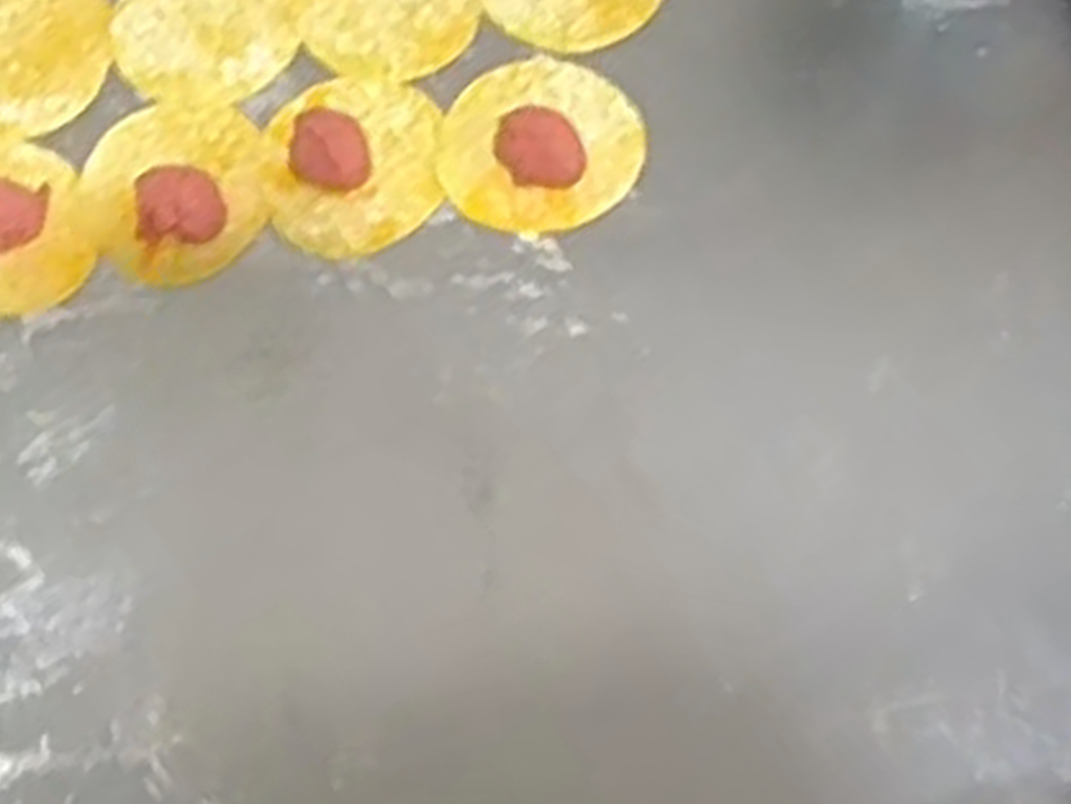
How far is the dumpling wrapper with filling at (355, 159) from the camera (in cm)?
61.6
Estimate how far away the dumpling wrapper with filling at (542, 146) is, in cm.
61.5
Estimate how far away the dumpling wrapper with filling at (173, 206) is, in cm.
61.5
